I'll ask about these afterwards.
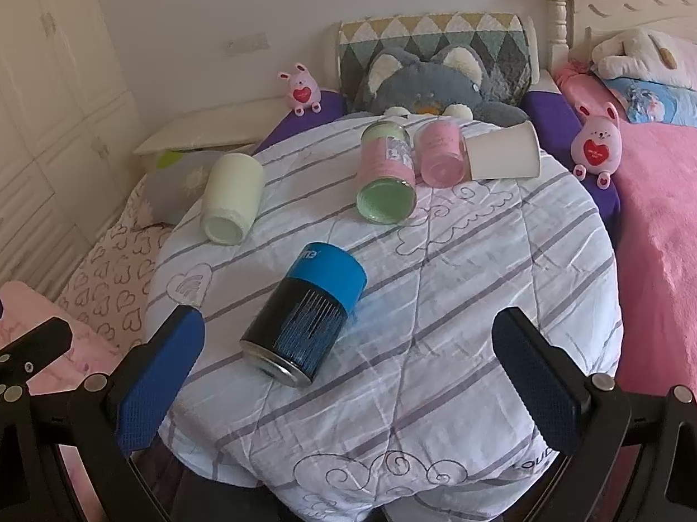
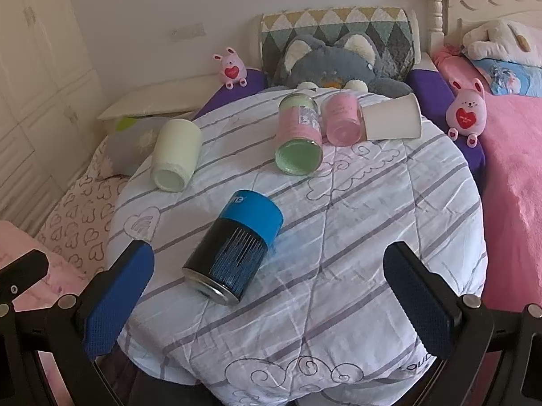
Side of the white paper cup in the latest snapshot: left.
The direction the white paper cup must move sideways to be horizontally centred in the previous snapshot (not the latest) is right.
